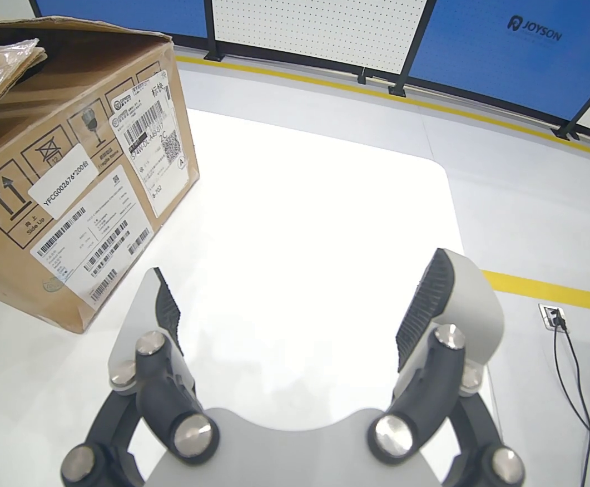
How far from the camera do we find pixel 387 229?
347 mm

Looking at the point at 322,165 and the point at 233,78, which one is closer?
the point at 322,165

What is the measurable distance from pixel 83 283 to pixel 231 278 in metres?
0.127

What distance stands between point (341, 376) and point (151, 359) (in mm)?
206

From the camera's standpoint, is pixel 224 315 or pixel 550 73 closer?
pixel 224 315

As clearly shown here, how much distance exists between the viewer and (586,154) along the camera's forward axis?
6.330 ft

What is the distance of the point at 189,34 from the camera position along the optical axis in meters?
2.029

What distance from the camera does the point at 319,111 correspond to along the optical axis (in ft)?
5.705

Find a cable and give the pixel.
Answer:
(574, 382)

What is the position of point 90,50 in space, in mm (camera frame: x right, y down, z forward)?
(-184, -172, 229)

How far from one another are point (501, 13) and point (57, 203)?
259.9cm

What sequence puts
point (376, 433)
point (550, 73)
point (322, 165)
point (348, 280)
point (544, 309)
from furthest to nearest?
point (550, 73) → point (544, 309) → point (322, 165) → point (348, 280) → point (376, 433)

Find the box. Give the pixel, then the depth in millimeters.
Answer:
(70, 180), 194 millimeters

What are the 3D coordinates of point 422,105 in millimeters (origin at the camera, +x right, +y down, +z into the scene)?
(970, -1045, 1977)

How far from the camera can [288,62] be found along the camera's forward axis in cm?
209.6

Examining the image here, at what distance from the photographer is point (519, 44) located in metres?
1.708

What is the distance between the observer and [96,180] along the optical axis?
0.217m

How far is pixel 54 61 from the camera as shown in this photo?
0.714 feet

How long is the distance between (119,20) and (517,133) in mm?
3253
